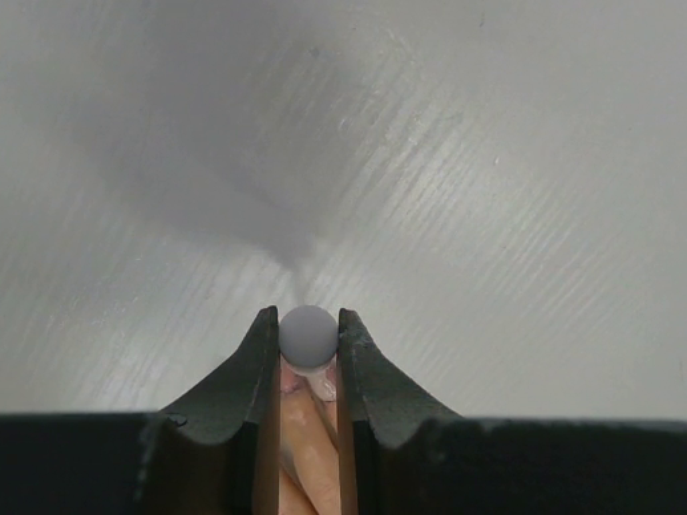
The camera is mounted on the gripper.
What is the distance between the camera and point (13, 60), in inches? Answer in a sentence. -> The camera is separated from point (13, 60) by 5.3 in.
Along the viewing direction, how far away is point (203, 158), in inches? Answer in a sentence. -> The z-distance from the camera to point (203, 158) is 6.1 in.
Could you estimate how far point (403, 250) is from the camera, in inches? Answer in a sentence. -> Seen from the camera, point (403, 250) lies at a depth of 6.9 in.
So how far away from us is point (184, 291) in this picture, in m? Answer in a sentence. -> In camera coordinates, point (184, 291) has a depth of 0.170 m.
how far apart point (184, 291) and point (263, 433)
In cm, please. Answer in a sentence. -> The Euclidean distance from point (184, 291) to point (263, 433) measures 11.0 cm.
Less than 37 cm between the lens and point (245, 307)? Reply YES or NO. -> YES
